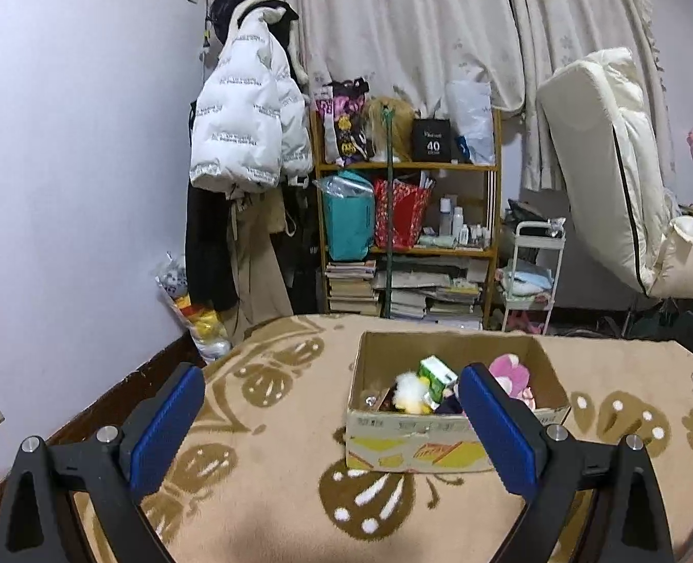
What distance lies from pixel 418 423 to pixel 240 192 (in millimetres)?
981

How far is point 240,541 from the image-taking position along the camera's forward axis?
23.1 centimetres

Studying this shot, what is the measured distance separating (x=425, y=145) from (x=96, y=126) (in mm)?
1191

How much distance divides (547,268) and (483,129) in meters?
0.651

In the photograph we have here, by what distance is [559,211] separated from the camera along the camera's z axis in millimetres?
1200

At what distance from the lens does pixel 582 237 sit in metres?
0.971

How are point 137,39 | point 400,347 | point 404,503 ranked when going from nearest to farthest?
1. point 404,503
2. point 400,347
3. point 137,39

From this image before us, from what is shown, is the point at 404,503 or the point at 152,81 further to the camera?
the point at 152,81

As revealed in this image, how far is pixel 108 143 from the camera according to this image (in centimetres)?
80.7

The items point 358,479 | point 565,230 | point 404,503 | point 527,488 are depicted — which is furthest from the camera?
point 565,230

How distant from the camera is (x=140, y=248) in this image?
1019 mm

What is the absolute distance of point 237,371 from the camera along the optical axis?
1.687ft

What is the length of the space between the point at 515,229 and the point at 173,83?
1.477 meters

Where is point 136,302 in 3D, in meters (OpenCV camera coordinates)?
(-0.802, 0.085, 1.024)

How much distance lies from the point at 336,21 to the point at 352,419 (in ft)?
4.956

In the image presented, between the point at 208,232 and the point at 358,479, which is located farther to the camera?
the point at 208,232

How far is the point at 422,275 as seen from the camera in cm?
125.9

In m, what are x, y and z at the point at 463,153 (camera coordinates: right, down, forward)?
(0.444, -0.478, 1.069)

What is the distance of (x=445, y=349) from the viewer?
0.406 meters

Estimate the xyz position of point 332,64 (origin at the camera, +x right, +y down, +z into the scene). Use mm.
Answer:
(-50, -954, 1160)

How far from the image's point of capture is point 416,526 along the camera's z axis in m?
0.256

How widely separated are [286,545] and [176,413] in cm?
27.6
